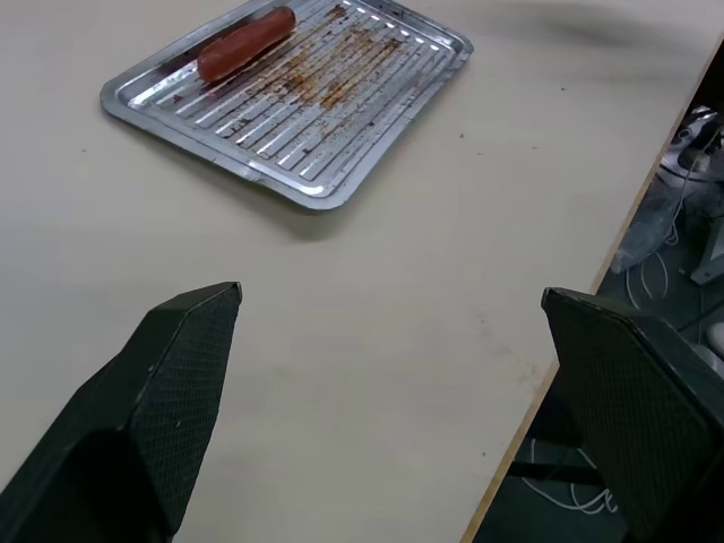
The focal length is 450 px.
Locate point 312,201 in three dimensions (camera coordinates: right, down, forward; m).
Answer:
(-0.021, -0.032, 0.199)

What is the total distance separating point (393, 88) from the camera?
27.6cm

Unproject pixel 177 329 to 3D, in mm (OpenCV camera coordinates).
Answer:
(-28, 9, 70)

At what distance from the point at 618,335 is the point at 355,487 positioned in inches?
3.62

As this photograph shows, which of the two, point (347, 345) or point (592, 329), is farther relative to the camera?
point (347, 345)

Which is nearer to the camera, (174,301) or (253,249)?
(174,301)

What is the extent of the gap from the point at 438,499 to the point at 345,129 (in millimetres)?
183

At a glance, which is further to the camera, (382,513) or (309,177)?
(309,177)

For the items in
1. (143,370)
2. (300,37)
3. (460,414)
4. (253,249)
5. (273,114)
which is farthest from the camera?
(300,37)

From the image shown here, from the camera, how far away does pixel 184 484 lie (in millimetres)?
71

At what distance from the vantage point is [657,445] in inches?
2.51

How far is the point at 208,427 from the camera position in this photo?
81mm

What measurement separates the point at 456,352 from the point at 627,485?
3.93 inches

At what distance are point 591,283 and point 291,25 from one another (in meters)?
0.239

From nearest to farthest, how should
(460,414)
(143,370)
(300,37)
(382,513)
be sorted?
(143,370) → (382,513) → (460,414) → (300,37)

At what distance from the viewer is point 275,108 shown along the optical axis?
24.1cm

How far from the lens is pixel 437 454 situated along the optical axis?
14.5 cm

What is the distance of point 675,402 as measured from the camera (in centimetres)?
6.1

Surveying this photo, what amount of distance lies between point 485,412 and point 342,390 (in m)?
0.052

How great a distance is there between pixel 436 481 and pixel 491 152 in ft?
0.626

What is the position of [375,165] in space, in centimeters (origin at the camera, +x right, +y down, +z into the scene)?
(0.8, -5.4, 22.6)

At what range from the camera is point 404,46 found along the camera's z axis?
12.21 inches

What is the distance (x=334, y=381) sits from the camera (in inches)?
6.05
